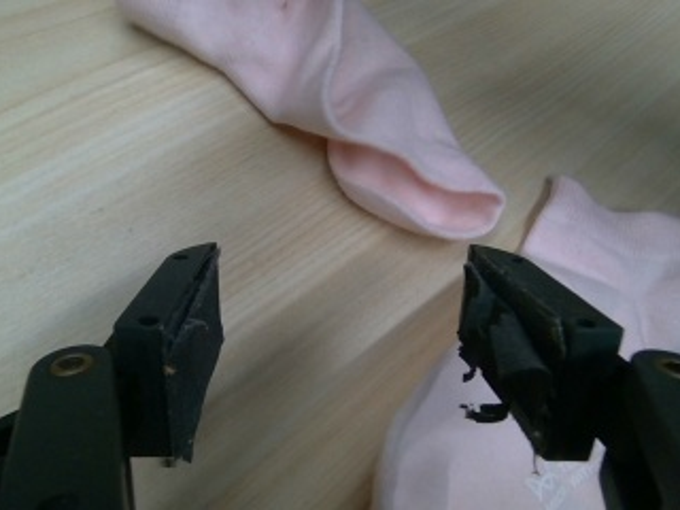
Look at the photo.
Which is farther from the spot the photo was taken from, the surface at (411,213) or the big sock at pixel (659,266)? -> The big sock at pixel (659,266) sits farther back.
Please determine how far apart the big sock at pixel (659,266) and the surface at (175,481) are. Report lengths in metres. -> Best guess: 0.180 metres.
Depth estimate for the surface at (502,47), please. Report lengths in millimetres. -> About 209 millimetres from the camera.
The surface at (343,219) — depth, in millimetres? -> 149 millimetres or so.
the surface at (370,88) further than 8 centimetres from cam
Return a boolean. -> true
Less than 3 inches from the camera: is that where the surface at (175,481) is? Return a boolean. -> false
